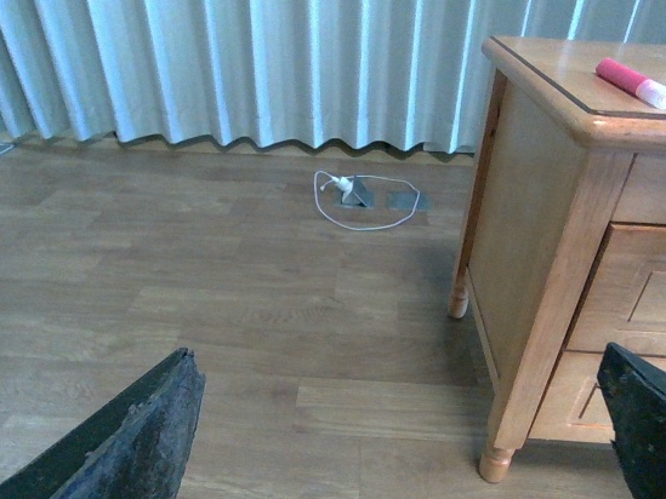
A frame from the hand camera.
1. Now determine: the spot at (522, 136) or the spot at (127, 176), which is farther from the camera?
Looks like the spot at (127, 176).
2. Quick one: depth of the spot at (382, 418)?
About 75.3 centimetres.
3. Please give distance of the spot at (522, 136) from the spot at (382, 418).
I get 46.5 centimetres.
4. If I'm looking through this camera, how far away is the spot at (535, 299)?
It's roughly 48.1 centimetres from the lens.
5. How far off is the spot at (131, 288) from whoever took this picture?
It's roughly 105.1 centimetres from the lens.
